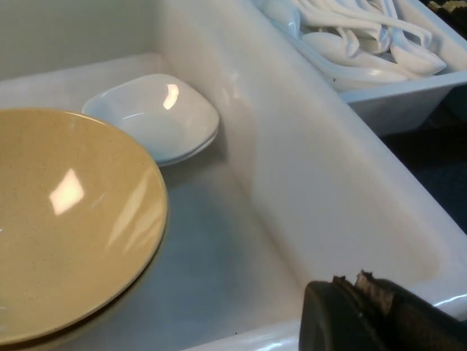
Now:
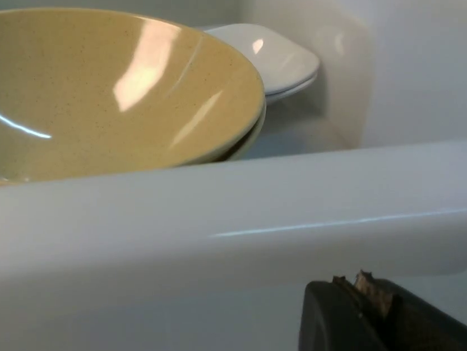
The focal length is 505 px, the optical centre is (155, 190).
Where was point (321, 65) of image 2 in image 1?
[220, 120]
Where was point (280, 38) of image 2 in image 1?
[189, 89]
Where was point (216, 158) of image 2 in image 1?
[134, 281]
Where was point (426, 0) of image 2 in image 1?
[283, 104]
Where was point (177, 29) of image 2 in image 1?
[99, 124]
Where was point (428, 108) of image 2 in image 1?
[290, 185]
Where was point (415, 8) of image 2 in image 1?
[277, 107]
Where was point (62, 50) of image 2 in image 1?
[5, 148]
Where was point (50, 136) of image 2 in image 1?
[7, 223]
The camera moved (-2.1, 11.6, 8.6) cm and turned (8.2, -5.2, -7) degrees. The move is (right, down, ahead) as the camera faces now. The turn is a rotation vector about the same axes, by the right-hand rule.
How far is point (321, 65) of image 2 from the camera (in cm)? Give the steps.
Same point in image 1: (220, 120)
Lens distortion: small
Without the rotation = (220, 120) rotated by (-8.2, 5.2, 7) degrees = (270, 203)
Shift in y = 203 - 65 = 138 px
Pixels from centre = 203 - 190 = 13 px
Depth = (focal length × move down - pixels from centre × move ahead) / shift = (505 × 11.6 - 13 × 8.6) / 138 = (5858 - 111.8) / 138 = 5746.2 / 138 = 41.6 cm
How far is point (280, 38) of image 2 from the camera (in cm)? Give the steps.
Same point in image 1: (189, 89)
Lens distortion: small
Without the rotation = (189, 89) rotated by (-8.2, 5.2, 7) degrees = (242, 169)
Shift in y = 169 - 38 = 131 px
Pixels from centre = 169 - 190 = -21 px
Depth = (focal length × move down - pixels from centre × move ahead) / shift = (505 × 11.6 - (-21) × 8.6) / 131 = (5858 - (-180.6)) / 131 = 6038.6 / 131 = 46.1 cm
